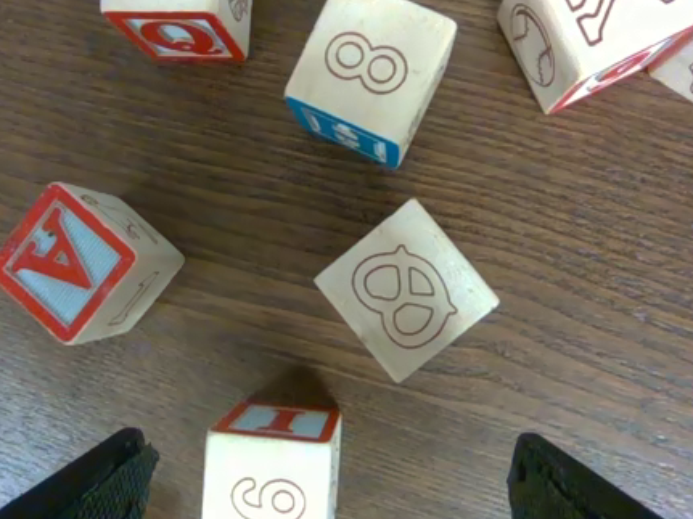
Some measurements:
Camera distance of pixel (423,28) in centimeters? About 12.1 centimetres
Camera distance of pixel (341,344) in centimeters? About 15.2 centimetres
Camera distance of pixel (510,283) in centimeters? About 14.9 centimetres
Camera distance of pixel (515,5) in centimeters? About 13.3 centimetres
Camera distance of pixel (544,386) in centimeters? About 14.7 centimetres
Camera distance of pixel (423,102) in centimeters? About 12.6 centimetres
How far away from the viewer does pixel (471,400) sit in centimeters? About 14.8 centimetres
